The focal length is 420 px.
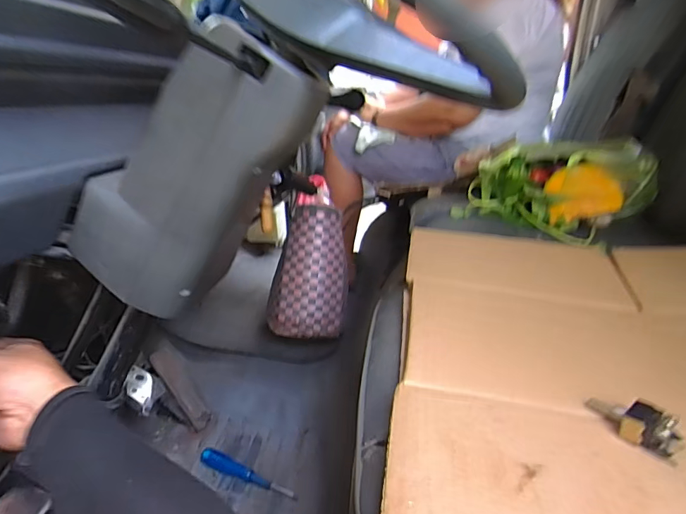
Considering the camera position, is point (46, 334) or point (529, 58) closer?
point (46, 334)

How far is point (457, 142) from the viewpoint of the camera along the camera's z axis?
112.6 cm

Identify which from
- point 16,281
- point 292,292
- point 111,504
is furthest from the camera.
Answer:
point 292,292

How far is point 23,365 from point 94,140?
0.219 m

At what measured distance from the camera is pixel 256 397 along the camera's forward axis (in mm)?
890

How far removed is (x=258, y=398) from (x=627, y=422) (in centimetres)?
72.8

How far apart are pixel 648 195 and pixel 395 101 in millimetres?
780

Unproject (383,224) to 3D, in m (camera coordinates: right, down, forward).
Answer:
(0.149, -0.118, 1.550)

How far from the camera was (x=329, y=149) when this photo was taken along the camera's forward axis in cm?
131.0

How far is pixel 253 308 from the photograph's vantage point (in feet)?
3.839

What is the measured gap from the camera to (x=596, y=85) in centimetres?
114.7

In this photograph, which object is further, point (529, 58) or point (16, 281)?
point (529, 58)

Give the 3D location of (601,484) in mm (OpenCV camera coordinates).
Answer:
(160, 141, 257)

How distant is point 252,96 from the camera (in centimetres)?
35.1

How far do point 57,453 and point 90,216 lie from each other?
0.207 metres

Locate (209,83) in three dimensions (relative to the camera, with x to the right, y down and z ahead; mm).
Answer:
(-109, -142, 349)

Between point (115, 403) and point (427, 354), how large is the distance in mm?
434

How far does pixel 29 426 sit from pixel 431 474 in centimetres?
35.1

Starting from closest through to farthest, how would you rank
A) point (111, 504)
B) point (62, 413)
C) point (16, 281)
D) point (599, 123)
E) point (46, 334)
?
point (111, 504) < point (62, 413) < point (16, 281) < point (46, 334) < point (599, 123)

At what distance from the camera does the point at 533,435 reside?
11.41 inches

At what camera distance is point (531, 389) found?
34.1 centimetres

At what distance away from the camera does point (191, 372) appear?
90.6 centimetres

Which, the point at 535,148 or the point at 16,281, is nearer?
the point at 16,281
